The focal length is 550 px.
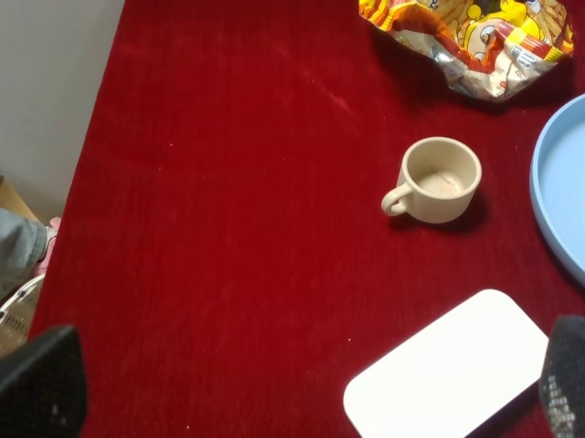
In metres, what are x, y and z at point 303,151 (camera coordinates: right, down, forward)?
(0.006, -0.058, 0.456)

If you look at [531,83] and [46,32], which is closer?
[531,83]

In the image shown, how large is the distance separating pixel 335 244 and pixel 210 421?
14.8 centimetres

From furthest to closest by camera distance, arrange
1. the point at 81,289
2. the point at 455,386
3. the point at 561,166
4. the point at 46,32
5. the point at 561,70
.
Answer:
the point at 46,32 → the point at 561,70 → the point at 561,166 → the point at 81,289 → the point at 455,386

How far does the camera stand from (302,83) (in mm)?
503

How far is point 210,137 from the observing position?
465 mm

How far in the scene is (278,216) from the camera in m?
0.417

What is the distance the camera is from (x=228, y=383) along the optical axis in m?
0.344

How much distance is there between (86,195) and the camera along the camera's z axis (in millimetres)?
430

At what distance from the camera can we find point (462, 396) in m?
0.326

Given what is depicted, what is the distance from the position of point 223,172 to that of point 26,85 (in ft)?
1.530

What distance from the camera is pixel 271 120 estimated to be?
47.6cm

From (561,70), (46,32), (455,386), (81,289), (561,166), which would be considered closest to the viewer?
(455,386)

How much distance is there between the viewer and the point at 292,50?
0.529 meters

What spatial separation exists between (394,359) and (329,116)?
0.742ft

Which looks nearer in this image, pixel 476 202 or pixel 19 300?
pixel 476 202

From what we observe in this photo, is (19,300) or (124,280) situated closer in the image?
(124,280)

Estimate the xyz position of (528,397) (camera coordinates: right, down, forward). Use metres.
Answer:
(0.140, 0.106, 0.338)

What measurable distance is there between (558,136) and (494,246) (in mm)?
116

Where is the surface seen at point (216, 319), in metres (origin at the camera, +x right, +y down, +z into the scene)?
(-0.054, 0.065, 0.369)

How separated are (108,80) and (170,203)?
0.521ft

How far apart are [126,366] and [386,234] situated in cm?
19.9

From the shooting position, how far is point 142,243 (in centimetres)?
40.4
